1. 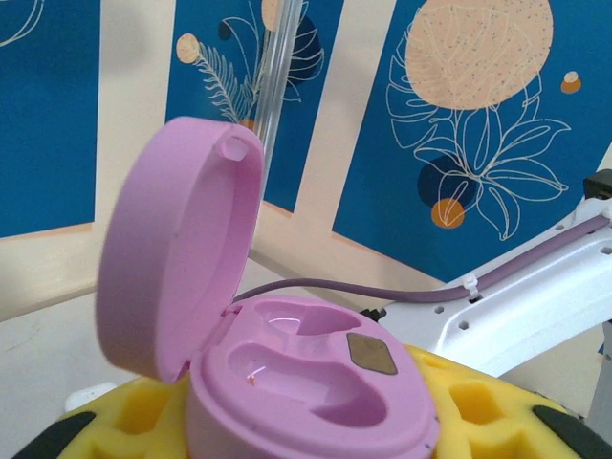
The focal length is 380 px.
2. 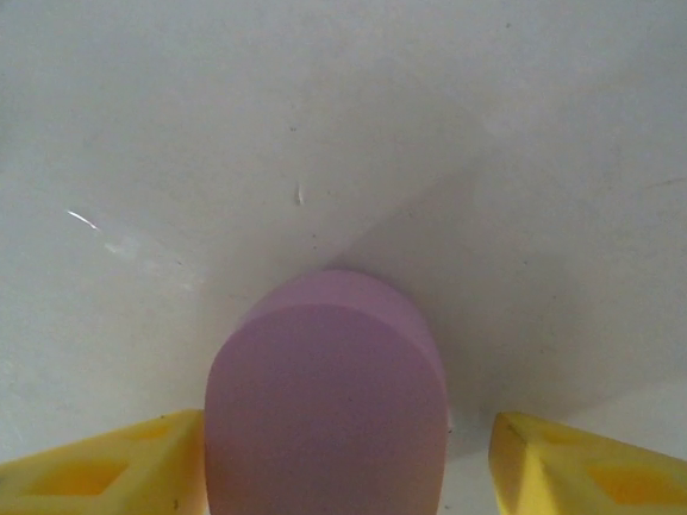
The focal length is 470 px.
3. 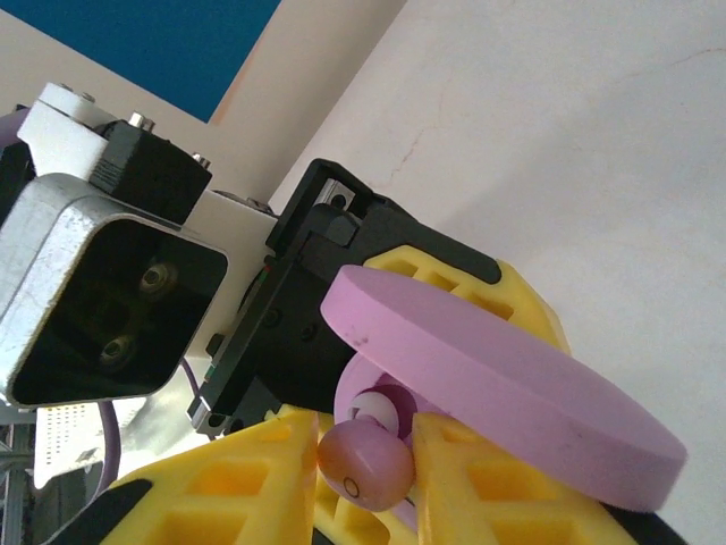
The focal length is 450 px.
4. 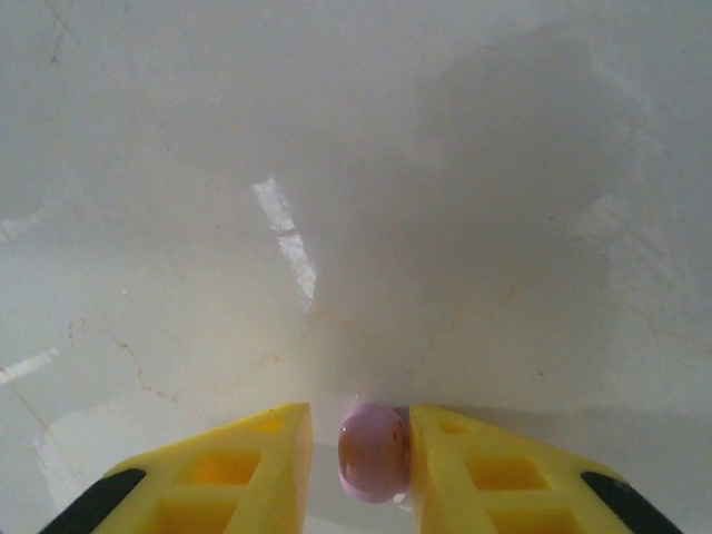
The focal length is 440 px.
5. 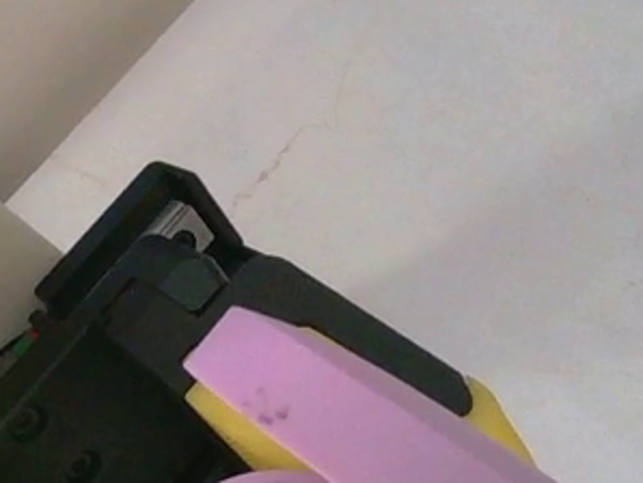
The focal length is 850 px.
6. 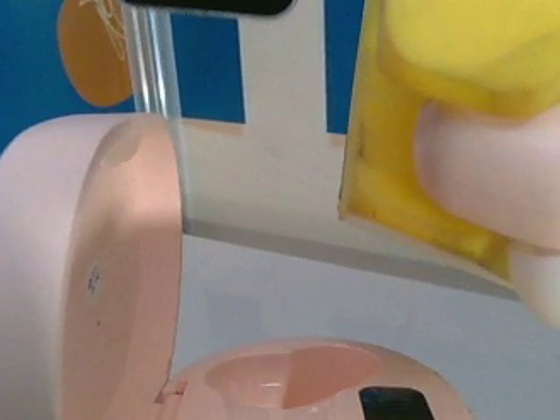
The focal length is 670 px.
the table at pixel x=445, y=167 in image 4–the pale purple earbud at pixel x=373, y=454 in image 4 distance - 5.9 cm
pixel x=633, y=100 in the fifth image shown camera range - 45.8 cm
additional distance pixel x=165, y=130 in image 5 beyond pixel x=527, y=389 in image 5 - 22.3 cm
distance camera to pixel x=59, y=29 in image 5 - 69.2 cm
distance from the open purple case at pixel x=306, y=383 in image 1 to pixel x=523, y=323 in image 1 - 19.7 cm
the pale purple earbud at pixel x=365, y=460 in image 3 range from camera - 8.2 cm
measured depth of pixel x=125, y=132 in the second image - 9.0 cm
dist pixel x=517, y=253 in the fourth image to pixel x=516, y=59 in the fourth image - 3.3 cm
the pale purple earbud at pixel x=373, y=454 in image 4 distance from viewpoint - 9.0 cm
